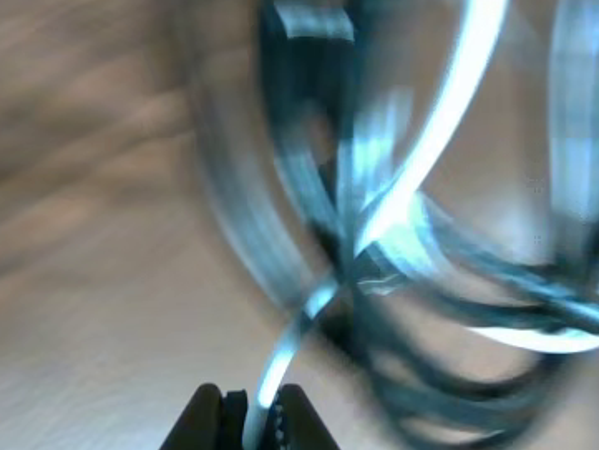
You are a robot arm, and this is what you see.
- Judging by depth only, is point column 536, row 143 nearer to the viewer than point column 150, row 151? Yes or no?
- No
- How far back from the lens is point column 505, row 366? Answer in a sentence.
- The range from the camera to point column 505, row 366 is 32.7 centimeters.
- From where the camera is, is point column 447, row 364 the more distant one compared to point column 189, row 123? Yes or no?
- Yes
- please estimate depth for point column 462, row 48
Answer in a sentence.
- The z-distance from the camera to point column 462, row 48 is 38.3 centimeters.
- Is point column 218, row 369 less than 42 centimeters out from the lens? Yes or no?
- Yes
- What's the distance between point column 447, row 364 and point column 150, row 151? Answer in a sentence.
- As the crow flies, point column 447, row 364 to point column 150, row 151 is 19.4 centimeters.
- What's the as-the-crow-flies distance from point column 505, row 366 to point column 189, row 123? Answer in a sentence.
- The distance separating point column 505, row 366 and point column 189, row 123 is roughly 22.8 centimeters.
- I'd like to know the distance between point column 218, row 369 and point column 536, row 143. Answer in a sentence.
- The vector from point column 218, row 369 to point column 536, row 143 has a length of 29.3 centimeters.
